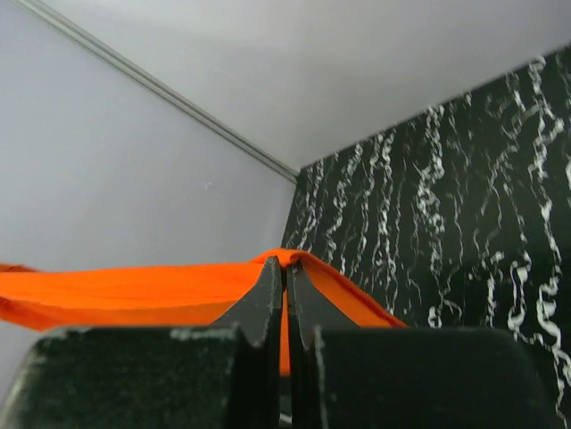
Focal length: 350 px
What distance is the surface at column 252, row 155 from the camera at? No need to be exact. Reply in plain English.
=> The range from the camera to the surface at column 252, row 155 is 117 centimeters.
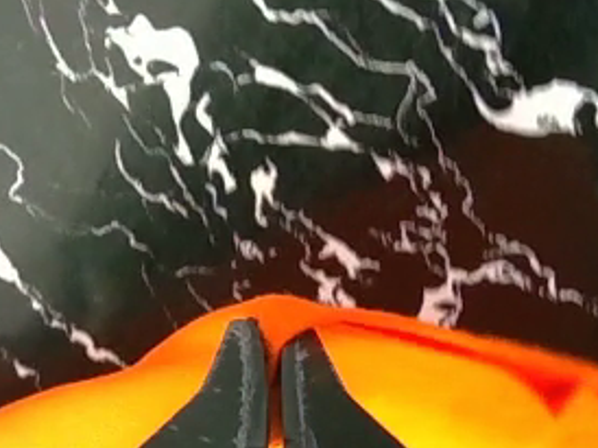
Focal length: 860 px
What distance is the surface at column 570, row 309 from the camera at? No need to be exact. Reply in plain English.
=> The range from the camera to the surface at column 570, row 309 is 28 centimeters.
